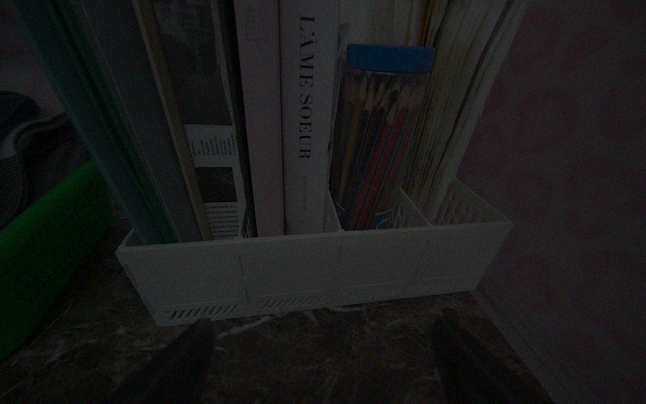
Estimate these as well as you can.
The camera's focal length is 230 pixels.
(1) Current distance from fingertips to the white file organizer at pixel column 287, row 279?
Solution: Roughly 0.109 meters
